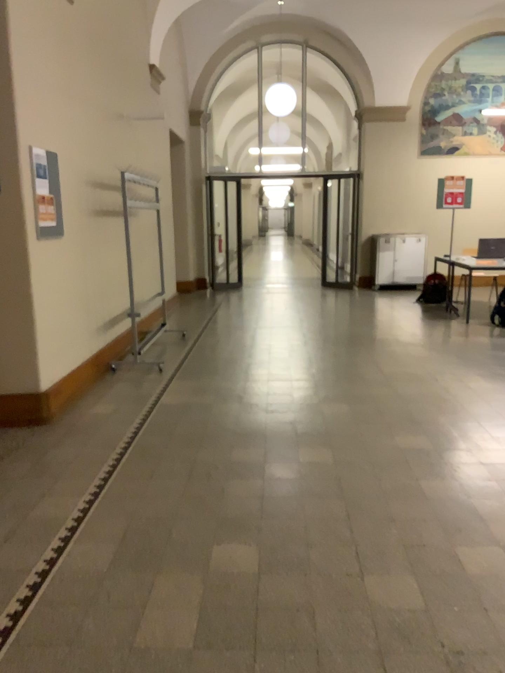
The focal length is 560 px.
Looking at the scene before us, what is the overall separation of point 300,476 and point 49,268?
226 centimetres

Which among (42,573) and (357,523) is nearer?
(42,573)

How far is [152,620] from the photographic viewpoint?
193 centimetres

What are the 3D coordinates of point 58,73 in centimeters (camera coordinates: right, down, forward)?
(-138, -183, 403)

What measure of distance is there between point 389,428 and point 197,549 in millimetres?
1723

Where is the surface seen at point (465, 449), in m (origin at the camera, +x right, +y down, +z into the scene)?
(1.25, 0.70, 3.28)

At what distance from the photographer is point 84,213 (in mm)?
4539

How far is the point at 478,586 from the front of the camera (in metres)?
2.08

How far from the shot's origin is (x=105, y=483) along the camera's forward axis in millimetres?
2922

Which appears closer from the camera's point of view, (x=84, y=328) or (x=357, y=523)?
(x=357, y=523)

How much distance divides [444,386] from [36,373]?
9.95 feet

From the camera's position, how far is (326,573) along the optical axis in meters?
2.17

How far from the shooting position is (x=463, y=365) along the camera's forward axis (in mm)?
4969

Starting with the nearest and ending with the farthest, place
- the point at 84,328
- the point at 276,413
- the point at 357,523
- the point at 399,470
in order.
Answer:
the point at 357,523
the point at 399,470
the point at 276,413
the point at 84,328

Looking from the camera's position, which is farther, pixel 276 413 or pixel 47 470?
pixel 276 413

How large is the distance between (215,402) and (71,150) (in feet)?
7.20

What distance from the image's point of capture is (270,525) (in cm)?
251

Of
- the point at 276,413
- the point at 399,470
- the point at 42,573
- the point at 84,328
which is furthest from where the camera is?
the point at 84,328

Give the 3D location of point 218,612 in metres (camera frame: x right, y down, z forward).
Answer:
(-0.12, 0.99, 1.97)

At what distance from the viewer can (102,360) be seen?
16.1 ft

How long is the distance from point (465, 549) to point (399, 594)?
1.44ft

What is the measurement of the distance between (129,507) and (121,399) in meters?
1.66

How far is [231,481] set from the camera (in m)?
2.94
